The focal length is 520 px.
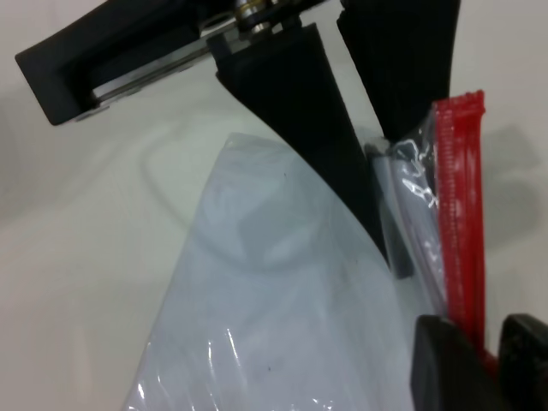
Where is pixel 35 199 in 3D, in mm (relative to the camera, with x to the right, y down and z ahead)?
(-158, -7, 356)

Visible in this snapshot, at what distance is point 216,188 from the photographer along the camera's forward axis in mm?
313

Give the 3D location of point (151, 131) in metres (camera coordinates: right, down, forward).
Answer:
(-0.079, -0.052, 0.347)

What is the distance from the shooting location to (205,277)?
29.3cm

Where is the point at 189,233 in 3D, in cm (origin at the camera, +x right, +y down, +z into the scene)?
(-4.7, 1.4, 30.8)

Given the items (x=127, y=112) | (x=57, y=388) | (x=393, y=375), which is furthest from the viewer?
(x=127, y=112)

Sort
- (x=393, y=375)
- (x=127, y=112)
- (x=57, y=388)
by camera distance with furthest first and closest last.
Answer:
(x=127, y=112), (x=57, y=388), (x=393, y=375)

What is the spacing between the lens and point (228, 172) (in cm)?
31.5

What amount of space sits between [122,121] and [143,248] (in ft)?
0.32

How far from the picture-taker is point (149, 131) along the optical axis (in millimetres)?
348

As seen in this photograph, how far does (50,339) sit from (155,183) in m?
0.11

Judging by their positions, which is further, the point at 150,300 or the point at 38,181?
the point at 38,181

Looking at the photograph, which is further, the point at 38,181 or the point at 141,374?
the point at 38,181

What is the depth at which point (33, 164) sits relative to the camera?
36.9 centimetres

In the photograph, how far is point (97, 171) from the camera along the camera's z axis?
1.144ft

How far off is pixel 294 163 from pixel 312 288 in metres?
0.07

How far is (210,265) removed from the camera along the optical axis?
0.29 metres

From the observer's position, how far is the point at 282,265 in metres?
0.28

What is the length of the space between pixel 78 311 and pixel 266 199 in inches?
5.14

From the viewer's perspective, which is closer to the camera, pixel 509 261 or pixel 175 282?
pixel 509 261

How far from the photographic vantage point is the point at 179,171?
0.33m

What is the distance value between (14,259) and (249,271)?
6.47 inches

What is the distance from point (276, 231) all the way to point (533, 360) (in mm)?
187
